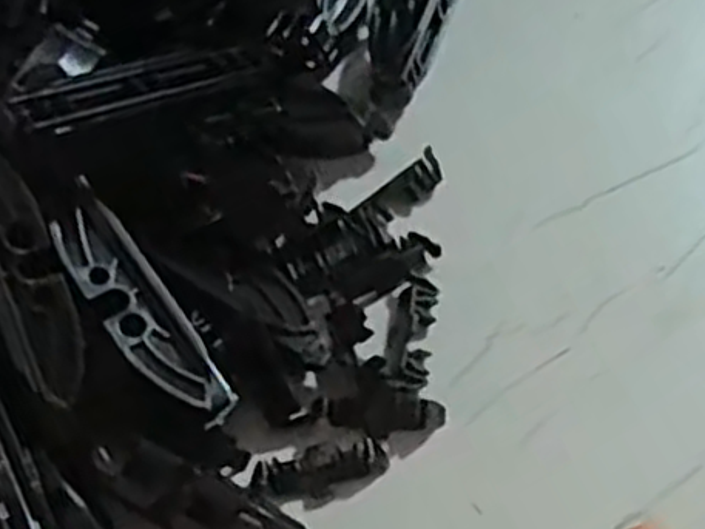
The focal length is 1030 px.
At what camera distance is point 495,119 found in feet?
1.04

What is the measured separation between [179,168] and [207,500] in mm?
94

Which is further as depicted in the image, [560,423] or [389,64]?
[389,64]

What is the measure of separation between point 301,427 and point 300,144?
0.268ft

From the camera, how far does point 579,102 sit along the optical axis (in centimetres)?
32.0

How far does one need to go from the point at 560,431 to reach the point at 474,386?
0.03 metres

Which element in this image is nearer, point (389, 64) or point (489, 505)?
point (489, 505)

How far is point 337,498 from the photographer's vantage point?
0.27 meters

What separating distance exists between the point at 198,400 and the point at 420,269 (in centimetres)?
7.4

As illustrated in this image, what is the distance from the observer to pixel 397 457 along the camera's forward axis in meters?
0.28

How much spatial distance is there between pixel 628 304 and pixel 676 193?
0.04 meters

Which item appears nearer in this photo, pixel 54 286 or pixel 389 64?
pixel 54 286

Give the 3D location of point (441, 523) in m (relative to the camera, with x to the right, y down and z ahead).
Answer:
(0.023, 0.068, 0.265)

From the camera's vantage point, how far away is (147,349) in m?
0.27

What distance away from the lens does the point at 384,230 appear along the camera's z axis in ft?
0.99

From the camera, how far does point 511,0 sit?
33.9cm

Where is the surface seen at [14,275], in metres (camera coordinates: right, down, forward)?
(-0.081, 0.003, 0.260)

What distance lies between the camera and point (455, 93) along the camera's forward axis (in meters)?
0.32

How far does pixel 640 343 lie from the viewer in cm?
28.4

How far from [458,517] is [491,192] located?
3.85 inches

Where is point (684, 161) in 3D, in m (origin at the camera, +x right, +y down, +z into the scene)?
(0.101, -0.032, 0.306)
